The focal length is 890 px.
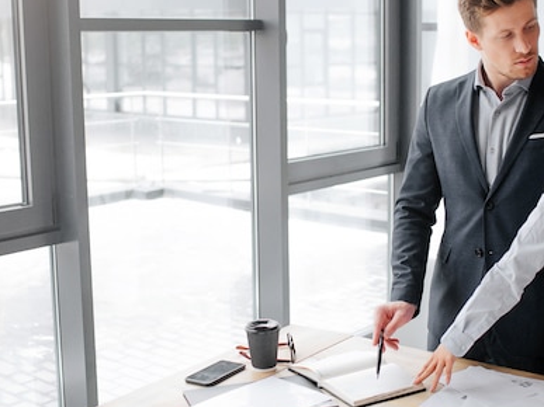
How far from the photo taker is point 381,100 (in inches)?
157

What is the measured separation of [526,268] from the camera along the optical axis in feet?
6.22

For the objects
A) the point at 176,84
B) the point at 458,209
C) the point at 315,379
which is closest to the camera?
the point at 315,379

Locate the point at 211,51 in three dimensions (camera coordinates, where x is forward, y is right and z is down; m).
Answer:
(3.19, -0.22, -0.55)

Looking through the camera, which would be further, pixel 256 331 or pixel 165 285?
pixel 165 285

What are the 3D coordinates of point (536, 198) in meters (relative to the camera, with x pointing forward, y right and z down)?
(2.31, 0.70, -0.01)

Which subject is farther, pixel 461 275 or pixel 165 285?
pixel 165 285

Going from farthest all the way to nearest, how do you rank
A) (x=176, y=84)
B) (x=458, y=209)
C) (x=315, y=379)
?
(x=176, y=84), (x=458, y=209), (x=315, y=379)

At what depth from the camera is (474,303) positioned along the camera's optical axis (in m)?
1.94

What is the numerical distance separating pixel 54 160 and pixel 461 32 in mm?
2188

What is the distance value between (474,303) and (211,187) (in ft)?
4.99

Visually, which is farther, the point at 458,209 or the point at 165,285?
the point at 165,285

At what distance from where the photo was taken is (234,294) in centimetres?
339

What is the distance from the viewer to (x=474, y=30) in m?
2.39

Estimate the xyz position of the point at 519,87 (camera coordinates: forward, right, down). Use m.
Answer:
(2.36, 0.67, -0.31)

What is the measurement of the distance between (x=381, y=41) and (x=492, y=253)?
1.79 meters

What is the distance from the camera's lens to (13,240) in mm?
2590

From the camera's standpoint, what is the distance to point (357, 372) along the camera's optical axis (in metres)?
2.04

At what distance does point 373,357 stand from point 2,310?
117 centimetres

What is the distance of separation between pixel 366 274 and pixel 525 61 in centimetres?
191

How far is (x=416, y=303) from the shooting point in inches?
90.5

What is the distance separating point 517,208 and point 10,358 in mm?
1550

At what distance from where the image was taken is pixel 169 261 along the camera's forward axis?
3.15 metres
